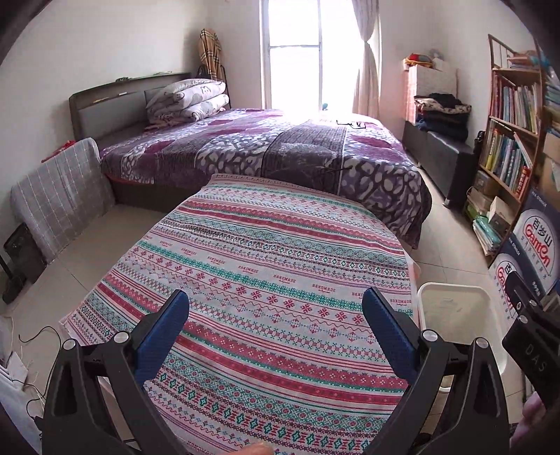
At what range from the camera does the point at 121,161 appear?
936mm

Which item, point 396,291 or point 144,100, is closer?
point 396,291

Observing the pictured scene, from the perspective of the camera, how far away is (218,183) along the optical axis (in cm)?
68.7

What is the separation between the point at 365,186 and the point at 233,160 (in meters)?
0.458

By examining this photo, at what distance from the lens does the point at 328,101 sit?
7.457 ft

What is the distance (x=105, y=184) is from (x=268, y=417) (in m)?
1.493

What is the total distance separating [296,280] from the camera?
1.226 feet

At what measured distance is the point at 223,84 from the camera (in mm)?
1753

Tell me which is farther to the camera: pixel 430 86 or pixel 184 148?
pixel 430 86

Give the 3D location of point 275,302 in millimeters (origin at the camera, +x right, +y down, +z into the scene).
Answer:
(-1, 115, 336)

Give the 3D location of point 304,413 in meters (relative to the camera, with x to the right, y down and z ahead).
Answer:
(0.035, 0.224, 0.195)

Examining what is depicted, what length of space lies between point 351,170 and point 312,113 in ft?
3.662

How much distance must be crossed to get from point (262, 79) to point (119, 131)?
184.0 cm

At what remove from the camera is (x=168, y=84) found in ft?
5.489

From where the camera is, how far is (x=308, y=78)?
7.069ft

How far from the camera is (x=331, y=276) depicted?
37.7 centimetres

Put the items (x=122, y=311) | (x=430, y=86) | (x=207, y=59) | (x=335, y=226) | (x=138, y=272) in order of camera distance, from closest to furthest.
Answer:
1. (x=122, y=311)
2. (x=138, y=272)
3. (x=335, y=226)
4. (x=430, y=86)
5. (x=207, y=59)

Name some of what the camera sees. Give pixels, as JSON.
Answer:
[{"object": "window", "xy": [294, 53]}]
